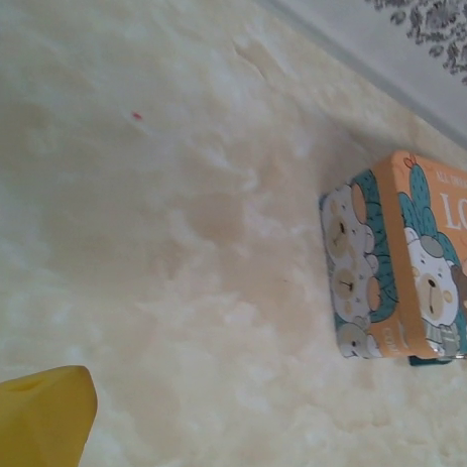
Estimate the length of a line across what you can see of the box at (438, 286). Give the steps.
Real size ≈ 12.8 cm
Endpoints: (421, 157), (448, 357)
Size in the image = √((448 - 421)² + (357 - 157)²) = 202 px
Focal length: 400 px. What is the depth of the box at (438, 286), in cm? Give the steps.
Depth = focal length · real size / size in the image = 400 · 12.8 / 202 = 25.3 cm
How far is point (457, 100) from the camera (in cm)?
46.7
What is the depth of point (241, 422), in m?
0.216
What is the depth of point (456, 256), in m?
0.257
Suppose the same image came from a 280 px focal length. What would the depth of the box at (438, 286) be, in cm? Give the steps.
Depth = focal length · real size / size in the image = 280 · 12.8 / 202 = 17.7 cm
